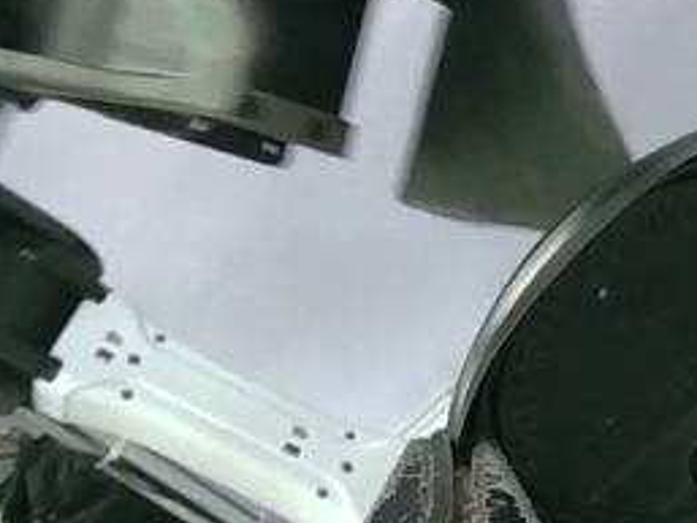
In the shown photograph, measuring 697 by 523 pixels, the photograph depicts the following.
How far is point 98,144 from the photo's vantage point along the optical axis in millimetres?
852

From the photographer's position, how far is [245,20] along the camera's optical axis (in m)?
0.178

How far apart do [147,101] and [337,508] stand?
0.418 m

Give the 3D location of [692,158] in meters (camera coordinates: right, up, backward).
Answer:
(0.042, 0.012, -0.139)

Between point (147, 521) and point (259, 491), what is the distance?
46.4 cm

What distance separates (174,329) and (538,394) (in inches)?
31.00

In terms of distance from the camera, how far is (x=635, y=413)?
0.532 feet

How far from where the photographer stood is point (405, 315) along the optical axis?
93.1 cm

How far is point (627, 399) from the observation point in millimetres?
161

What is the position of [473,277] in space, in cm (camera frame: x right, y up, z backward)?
(10.0, -1.3, -91.5)

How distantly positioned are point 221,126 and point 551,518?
144 millimetres

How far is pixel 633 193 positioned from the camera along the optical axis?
13.6 centimetres

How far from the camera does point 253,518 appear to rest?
0.946 m

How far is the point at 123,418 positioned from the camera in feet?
1.921

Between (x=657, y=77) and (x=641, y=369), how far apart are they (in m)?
0.732

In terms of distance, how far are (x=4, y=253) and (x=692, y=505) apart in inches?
18.68

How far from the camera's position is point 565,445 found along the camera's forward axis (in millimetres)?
161

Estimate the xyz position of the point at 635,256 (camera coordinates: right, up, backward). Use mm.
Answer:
(38, 1, -151)
